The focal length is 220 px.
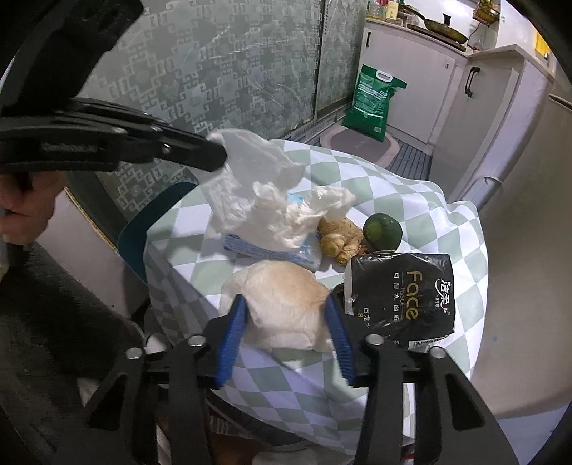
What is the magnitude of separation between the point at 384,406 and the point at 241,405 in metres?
0.188

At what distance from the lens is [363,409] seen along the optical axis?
0.305 ft

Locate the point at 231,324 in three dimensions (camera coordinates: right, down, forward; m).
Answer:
(-0.024, 0.037, 0.090)

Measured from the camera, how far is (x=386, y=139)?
1.110m

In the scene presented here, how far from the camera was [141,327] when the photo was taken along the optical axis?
51.6 cm

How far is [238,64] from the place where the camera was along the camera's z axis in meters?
0.435

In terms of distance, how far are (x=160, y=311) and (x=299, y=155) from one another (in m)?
0.267

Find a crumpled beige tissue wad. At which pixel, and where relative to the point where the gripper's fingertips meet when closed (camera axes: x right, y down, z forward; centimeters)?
(282, 297), offset (-0.2, -0.7, -1.6)

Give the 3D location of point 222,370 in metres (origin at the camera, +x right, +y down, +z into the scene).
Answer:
(-0.023, 0.047, 0.068)

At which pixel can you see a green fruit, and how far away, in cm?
[383,233], 15.2 cm

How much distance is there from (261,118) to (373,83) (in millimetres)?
784

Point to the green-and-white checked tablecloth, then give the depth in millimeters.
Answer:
(411, 200), 185 millimeters

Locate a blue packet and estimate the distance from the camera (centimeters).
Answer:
[275, 254], 14.7 centimeters

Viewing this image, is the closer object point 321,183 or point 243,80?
point 321,183

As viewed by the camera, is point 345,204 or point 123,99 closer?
point 345,204

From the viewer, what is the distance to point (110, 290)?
0.415 m

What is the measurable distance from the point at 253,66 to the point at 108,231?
1.888 feet

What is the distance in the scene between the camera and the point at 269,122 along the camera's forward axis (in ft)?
2.293

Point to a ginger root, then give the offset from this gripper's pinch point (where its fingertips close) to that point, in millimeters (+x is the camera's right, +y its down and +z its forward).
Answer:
(338,240), offset (36, -37, 23)

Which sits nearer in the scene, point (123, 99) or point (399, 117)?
point (123, 99)

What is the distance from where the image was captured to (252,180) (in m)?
0.128

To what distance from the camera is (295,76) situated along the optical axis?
2.113 ft
